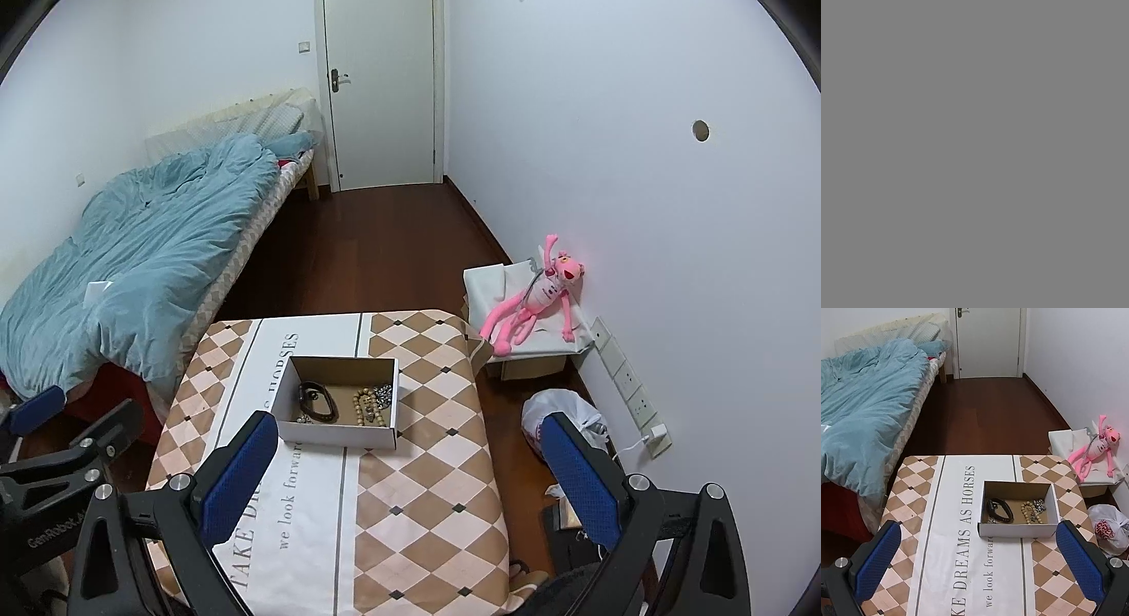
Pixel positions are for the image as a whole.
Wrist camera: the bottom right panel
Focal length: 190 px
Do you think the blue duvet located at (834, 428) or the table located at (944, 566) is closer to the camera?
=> the table
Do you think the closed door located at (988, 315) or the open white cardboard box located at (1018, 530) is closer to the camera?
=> the open white cardboard box
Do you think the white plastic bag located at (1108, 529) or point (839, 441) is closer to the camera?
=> point (839, 441)
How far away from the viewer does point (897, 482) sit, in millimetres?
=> 570 millimetres
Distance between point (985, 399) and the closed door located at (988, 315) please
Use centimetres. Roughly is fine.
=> 113 centimetres
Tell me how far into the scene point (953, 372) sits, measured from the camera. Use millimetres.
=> 2373 millimetres
